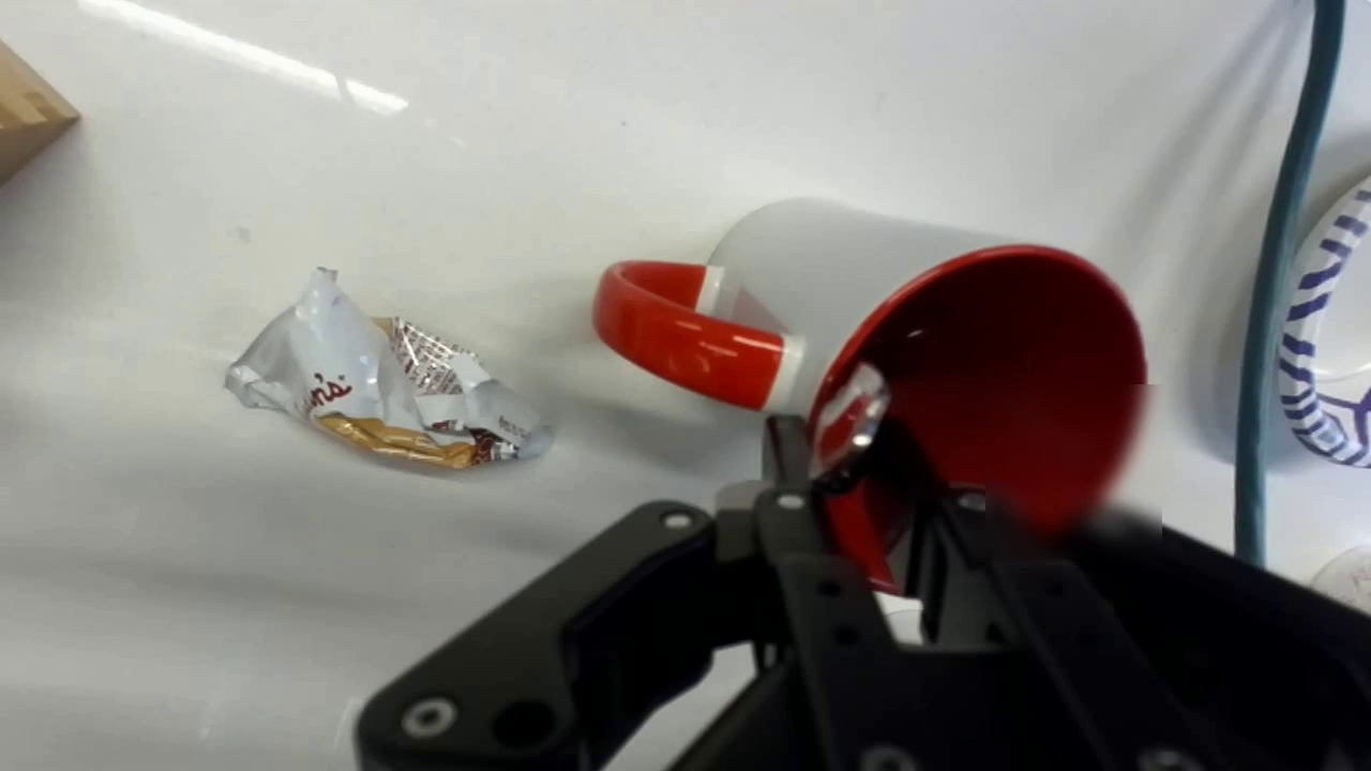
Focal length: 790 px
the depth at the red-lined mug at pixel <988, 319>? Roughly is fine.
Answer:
20 centimeters
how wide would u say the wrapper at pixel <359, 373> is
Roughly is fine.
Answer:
4 centimeters
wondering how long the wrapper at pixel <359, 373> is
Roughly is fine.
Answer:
7 centimeters
